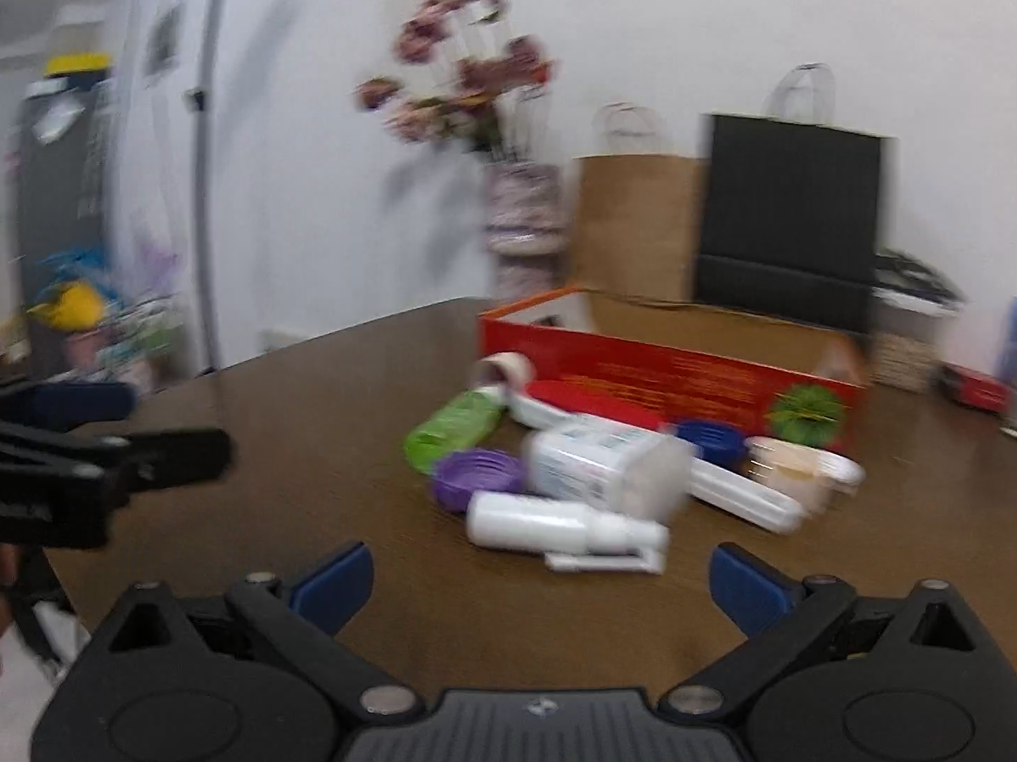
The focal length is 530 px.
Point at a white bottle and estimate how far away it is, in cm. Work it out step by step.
Position in the image: (576, 536)
Edges: (467, 523), (666, 548)
Apparent size = √((666 - 467)² + (548 - 523)²) = 201 px
Actual size ≈ 10.4 cm
Distance from the camera = focal length × actual size / apparent size = 530 × 10.4 / 201 = 27.4 cm
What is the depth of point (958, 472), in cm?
36.9
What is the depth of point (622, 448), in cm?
29.2
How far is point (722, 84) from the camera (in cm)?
63.8
